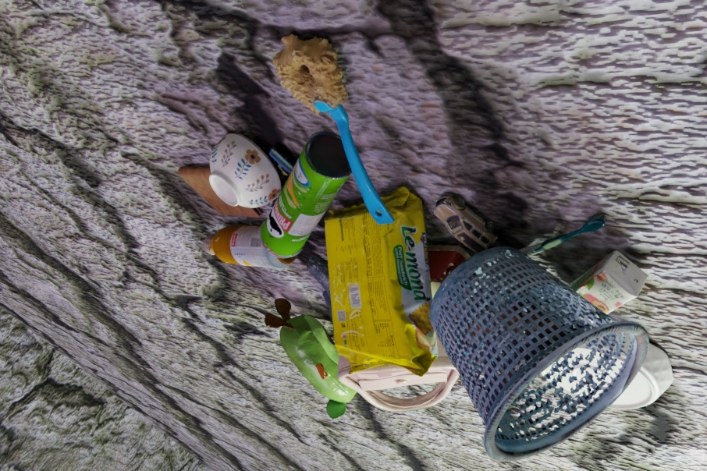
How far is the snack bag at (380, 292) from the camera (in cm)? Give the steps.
Edges: (399, 187), (415, 373)
Real size ~ 25.5 cm
Apparent size = sqrt((415 - 399)**2 + (373 - 187)**2) = 187 px
Focal length ~ 720 px
Depth = focal length * real size / apparent size = 720 * 25.5 / 187 = 98.2 cm
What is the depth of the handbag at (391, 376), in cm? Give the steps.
Edges: (344, 384), (455, 368)
Real size ~ 18.5 cm
Apparent size = sqrt((455 - 344)**2 + (384 - 368)**2) = 112 px
Depth = focal length * real size / apparent size = 720 * 18.5 / 112 = 118.9 cm
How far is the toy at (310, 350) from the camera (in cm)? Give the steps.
Edges: (277, 299), (347, 402)
Real size ~ 23.6 cm
Apparent size = sqrt((347 - 277)**2 + (402 - 299)**2) = 125 px
Depth = focal length * real size / apparent size = 720 * 23.6 / 125 = 135.9 cm
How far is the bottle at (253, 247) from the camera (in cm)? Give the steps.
Edges: (207, 250), (295, 256)
Real size ~ 14.7 cm
Apparent size = sqrt((295 - 207)**2 + (256 - 250)**2) = 88 px
Depth = focal length * real size / apparent size = 720 * 14.7 / 88 = 120.3 cm
